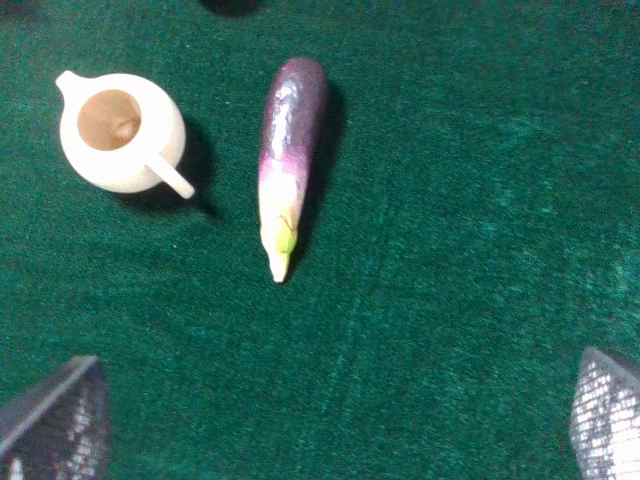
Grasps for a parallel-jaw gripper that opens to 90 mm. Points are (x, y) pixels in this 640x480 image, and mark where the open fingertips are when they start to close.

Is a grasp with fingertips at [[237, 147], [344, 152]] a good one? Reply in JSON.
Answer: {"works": true}

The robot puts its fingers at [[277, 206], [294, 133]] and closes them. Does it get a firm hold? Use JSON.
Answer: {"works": false, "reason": "too_narrow"}

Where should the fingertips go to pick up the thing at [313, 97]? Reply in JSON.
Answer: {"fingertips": [[247, 162], [324, 176]]}

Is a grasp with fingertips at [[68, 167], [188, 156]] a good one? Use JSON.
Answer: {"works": true}

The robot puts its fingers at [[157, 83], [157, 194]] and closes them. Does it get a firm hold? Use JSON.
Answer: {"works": true}

